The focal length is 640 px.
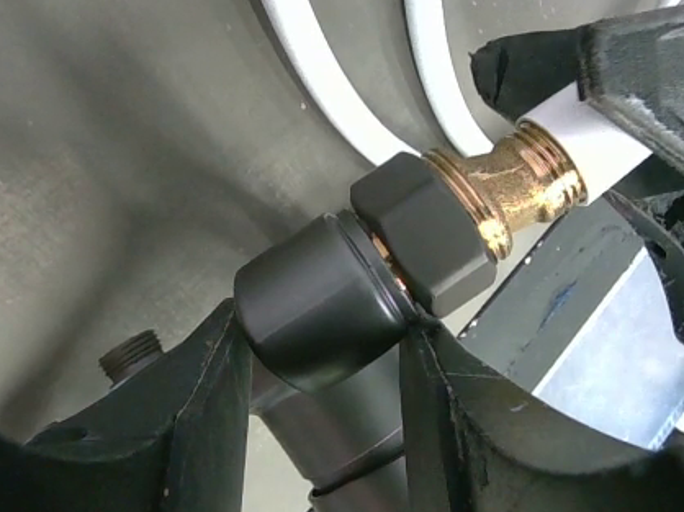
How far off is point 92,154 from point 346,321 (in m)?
0.11

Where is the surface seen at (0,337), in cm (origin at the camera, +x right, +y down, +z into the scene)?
(-10.5, 2.5, 19.3)

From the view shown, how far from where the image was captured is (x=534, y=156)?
13.1 centimetres

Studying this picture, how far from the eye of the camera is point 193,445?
0.08m

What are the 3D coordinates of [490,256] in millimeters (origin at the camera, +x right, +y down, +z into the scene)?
(28, 0, 122)

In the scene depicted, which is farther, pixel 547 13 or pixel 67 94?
pixel 547 13

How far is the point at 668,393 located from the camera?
0.72 metres

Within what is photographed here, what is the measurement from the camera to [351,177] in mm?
267

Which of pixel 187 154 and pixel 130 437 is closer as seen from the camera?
pixel 130 437

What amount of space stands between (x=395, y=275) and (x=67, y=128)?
11.4 cm

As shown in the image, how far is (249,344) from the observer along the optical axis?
0.418ft

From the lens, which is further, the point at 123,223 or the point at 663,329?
the point at 663,329

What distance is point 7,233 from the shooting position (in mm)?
181

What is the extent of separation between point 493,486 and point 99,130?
16.4 centimetres

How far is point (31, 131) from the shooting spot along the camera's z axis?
17.5 centimetres

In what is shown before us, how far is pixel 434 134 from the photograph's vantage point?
29.2 cm
